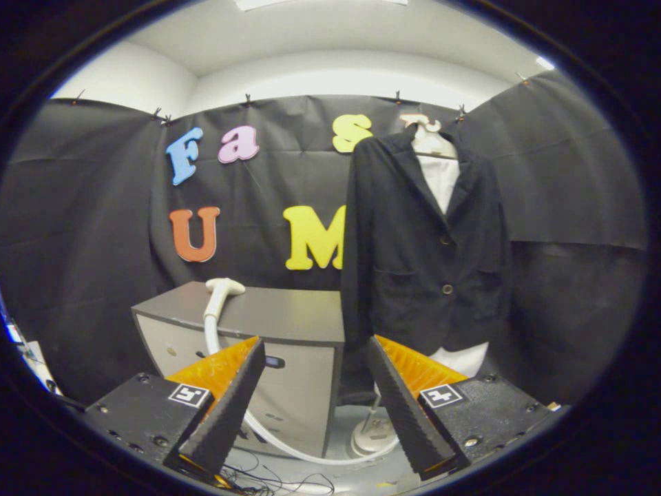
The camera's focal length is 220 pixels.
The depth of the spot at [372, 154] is 47 centimeters.
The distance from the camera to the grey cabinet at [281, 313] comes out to 48 centimeters.
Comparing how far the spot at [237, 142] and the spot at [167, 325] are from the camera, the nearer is the spot at [167, 325].
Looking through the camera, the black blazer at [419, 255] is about 44 centimeters away.
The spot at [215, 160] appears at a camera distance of 89 centimeters.
